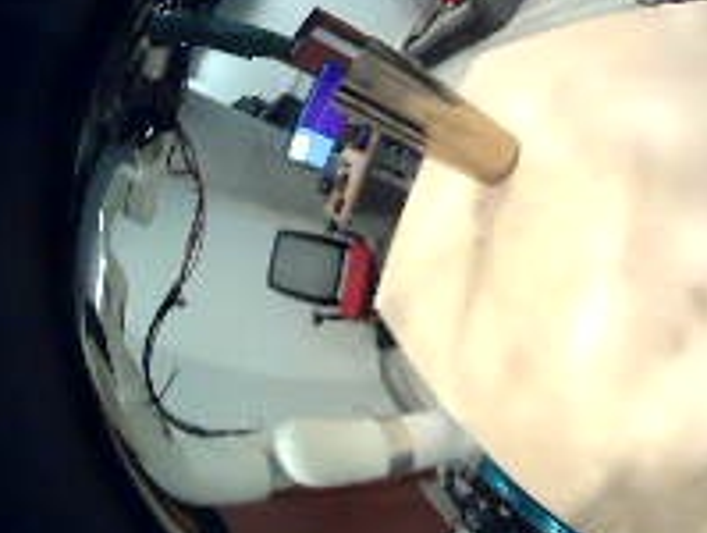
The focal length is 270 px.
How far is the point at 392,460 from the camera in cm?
38.6

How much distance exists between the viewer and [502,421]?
308 mm

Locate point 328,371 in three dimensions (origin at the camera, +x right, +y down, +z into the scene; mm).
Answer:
(-246, 760, 2190)

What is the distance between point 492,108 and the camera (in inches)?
18.06

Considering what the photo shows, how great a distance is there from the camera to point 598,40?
0.705 ft

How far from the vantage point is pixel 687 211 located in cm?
9.9

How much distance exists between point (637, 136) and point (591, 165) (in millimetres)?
70

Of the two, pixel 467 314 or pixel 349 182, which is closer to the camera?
pixel 467 314

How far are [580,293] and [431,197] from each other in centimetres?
44.5

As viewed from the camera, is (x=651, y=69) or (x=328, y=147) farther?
(x=328, y=147)

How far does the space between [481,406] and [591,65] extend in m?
0.570

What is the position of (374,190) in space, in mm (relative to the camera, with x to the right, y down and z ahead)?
(158, -664, 2503)

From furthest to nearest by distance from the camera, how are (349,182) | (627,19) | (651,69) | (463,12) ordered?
(463,12) → (349,182) → (627,19) → (651,69)

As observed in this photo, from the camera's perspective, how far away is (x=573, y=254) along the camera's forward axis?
230 mm

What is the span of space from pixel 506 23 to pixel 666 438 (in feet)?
10.130

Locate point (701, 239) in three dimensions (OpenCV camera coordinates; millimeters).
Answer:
(273, -15, 86)

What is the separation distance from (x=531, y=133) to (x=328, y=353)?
7.191 feet

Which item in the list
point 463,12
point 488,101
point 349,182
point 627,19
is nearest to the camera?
point 627,19

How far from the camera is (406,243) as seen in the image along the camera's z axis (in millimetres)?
684

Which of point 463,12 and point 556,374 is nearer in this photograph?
point 556,374

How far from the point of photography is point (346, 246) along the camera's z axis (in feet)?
6.704

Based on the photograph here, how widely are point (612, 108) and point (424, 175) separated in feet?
1.661

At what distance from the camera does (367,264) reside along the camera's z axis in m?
1.692
